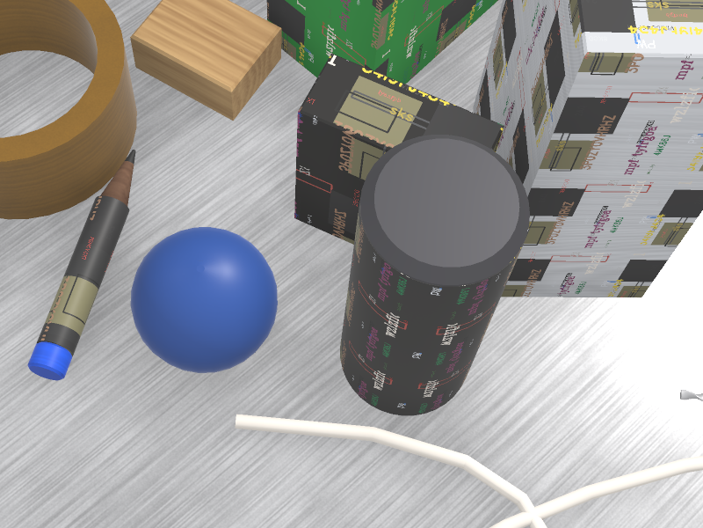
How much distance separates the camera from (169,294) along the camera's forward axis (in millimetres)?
430

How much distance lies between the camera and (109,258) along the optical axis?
1.585ft

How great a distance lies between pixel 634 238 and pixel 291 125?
16.5cm

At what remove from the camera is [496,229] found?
0.357 metres

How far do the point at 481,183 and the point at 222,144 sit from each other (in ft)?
0.609

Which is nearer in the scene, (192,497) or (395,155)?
(395,155)

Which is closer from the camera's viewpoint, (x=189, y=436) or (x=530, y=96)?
(x=530, y=96)

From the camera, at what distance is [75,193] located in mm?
494

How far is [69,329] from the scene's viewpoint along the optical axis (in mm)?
463

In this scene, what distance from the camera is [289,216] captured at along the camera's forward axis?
19.93 inches

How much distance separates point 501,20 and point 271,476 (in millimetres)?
201

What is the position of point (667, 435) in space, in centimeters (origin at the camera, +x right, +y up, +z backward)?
(12.8, -6.9, -47.3)

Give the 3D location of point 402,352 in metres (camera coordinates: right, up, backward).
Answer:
(0.018, -0.031, -0.407)

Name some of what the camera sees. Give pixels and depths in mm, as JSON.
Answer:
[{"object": "ball", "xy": [204, 299], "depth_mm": 428}, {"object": "can", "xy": [428, 269], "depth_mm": 351}]

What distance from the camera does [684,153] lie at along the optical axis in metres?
0.390

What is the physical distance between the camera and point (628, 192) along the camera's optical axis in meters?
0.414

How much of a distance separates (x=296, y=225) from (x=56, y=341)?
0.112 m

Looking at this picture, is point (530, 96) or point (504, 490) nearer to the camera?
point (530, 96)
